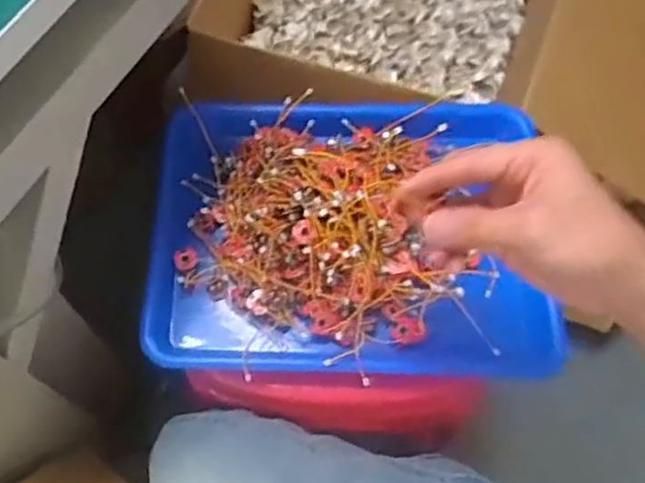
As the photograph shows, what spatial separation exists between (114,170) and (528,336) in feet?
1.681

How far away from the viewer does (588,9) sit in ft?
3.470

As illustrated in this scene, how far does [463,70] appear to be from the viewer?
3.477 ft

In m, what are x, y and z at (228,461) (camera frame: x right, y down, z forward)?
(-0.075, 0.175, 0.487)

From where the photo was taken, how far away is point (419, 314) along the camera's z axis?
0.526 meters

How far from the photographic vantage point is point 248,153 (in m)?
0.575

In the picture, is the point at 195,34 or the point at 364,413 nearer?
the point at 364,413

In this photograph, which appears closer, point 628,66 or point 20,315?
point 20,315

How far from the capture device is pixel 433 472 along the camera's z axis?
21.55 inches

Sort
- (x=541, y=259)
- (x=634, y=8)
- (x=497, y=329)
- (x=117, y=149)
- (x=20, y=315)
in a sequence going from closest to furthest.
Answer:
1. (x=541, y=259)
2. (x=20, y=315)
3. (x=497, y=329)
4. (x=117, y=149)
5. (x=634, y=8)

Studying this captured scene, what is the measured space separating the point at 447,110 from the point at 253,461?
0.365m

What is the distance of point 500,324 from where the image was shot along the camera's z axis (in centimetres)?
51.8

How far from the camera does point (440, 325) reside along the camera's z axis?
20.64 inches

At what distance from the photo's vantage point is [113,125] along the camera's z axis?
75.2 cm

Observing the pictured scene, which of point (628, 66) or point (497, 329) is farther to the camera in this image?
point (628, 66)

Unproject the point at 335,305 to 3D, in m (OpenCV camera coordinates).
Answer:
(0.008, 0.053, 0.517)

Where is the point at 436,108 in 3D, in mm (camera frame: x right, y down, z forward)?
(103, -125, 625)

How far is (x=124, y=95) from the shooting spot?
74.9 cm

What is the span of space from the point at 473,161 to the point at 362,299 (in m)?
0.183

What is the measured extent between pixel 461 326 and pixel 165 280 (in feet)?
0.812

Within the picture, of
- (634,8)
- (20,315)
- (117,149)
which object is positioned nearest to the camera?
(20,315)

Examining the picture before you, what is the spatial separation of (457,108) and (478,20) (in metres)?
0.569

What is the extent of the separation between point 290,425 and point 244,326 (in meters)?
0.097
